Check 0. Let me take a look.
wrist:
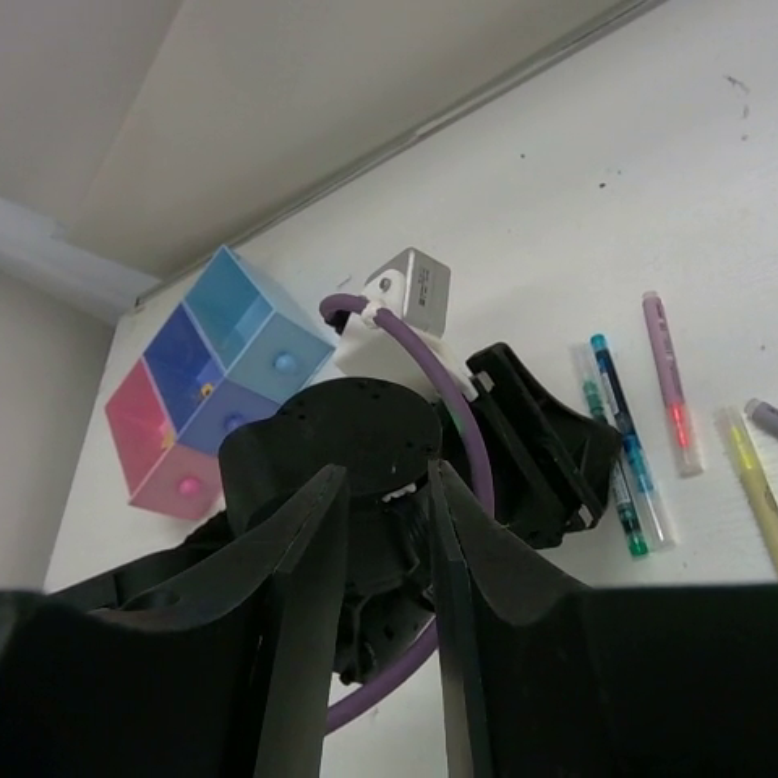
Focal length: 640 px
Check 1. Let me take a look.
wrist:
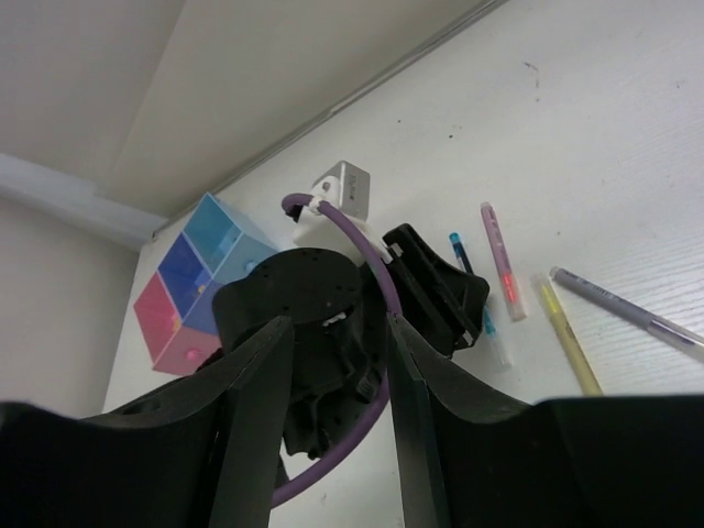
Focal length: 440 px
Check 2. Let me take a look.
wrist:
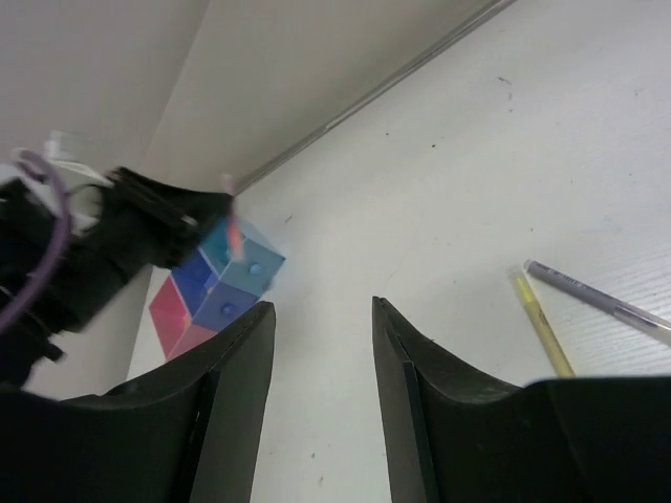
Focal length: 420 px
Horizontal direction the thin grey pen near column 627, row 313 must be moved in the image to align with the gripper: left.
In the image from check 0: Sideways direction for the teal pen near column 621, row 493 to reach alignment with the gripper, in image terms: left.
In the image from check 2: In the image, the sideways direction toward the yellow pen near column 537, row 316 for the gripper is right.
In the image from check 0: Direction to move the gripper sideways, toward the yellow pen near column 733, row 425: right.
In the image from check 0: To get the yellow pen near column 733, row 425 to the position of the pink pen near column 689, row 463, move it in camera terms 0.9 inches to the left, 0.8 inches down and 0.2 inches forward.
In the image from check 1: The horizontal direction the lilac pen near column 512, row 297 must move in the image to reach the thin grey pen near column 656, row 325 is right.
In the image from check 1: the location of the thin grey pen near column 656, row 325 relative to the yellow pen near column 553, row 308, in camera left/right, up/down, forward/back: 1.9 inches to the right, 0.3 inches down and 1.8 inches back
